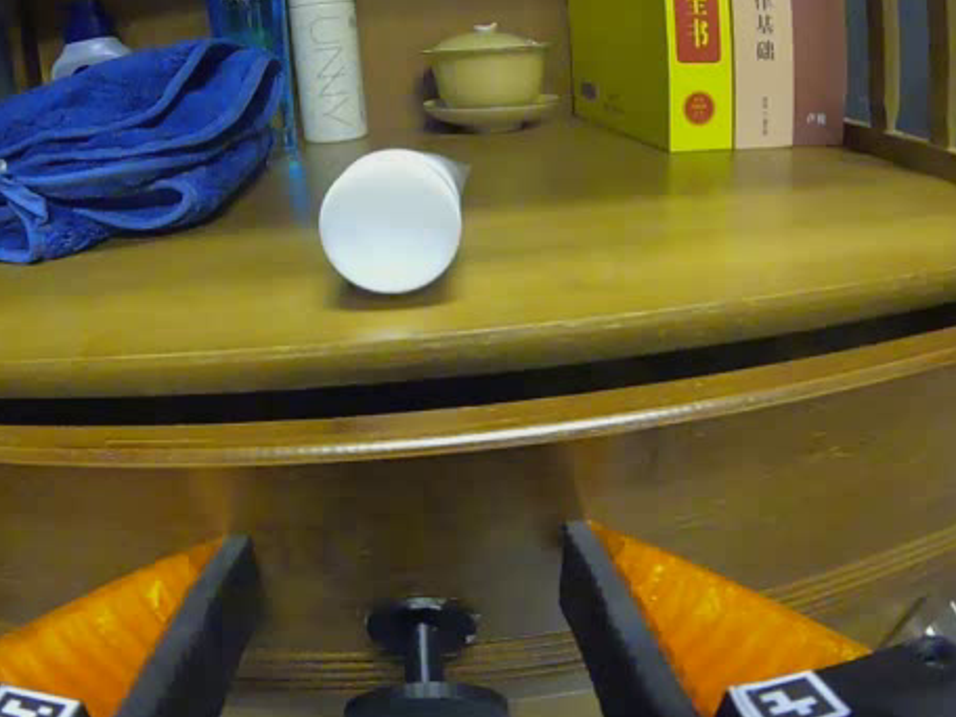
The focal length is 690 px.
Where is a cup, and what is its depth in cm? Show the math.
Position in the image: (395, 200)
Edge pixels: (319, 214), (461, 227)
Span in the image = √((461 - 319)² + (227 - 214)²) = 143 px
Actual span ≈ 3.8 cm
Depth = focal length × actual span / span in the image = 690 × 3.8 / 143 = 18.3 cm
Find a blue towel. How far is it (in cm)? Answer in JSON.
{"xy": [133, 143], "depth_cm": 25.9}
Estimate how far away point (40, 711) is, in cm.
6.1
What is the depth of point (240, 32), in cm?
40.6
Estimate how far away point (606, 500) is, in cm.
12.6
